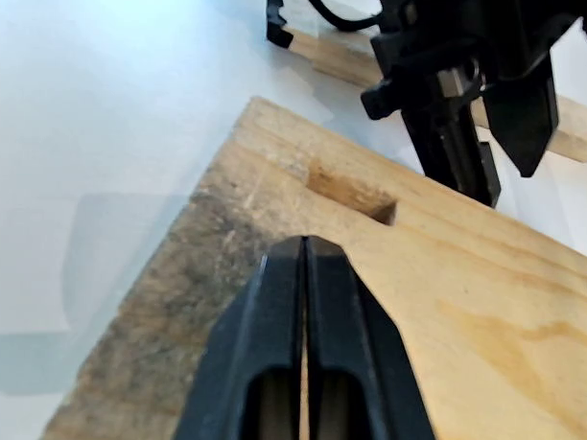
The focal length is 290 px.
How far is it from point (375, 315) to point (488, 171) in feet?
0.39

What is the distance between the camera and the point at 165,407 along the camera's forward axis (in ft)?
0.23

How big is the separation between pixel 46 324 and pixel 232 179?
0.08 metres

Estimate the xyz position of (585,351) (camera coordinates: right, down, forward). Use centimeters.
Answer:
(12.2, 5.5, 11.5)

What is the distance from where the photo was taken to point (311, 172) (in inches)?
4.79

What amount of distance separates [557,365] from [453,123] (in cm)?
10.6

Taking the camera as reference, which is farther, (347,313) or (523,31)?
(523,31)

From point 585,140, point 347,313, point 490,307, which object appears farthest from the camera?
point 585,140

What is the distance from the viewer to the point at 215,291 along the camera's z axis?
84 mm

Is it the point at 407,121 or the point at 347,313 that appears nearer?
the point at 347,313

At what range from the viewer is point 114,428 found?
66 millimetres

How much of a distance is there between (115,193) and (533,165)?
0.716 feet

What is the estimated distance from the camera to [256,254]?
0.09 m

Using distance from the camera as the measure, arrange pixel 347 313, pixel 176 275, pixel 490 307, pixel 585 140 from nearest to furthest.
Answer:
pixel 347 313 → pixel 176 275 → pixel 490 307 → pixel 585 140

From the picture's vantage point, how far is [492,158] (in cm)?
14.7

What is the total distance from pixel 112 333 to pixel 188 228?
3.4cm

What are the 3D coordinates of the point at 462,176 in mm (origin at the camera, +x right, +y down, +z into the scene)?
(81, -21, 140)

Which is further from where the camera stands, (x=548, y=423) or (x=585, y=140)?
(x=585, y=140)

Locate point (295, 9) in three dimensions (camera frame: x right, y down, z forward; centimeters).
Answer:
(0.1, -13.1, 18.8)

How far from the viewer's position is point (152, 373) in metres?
0.07

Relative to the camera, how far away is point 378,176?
12.7 cm

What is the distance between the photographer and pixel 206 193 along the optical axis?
100 mm

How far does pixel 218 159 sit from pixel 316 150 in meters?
0.04
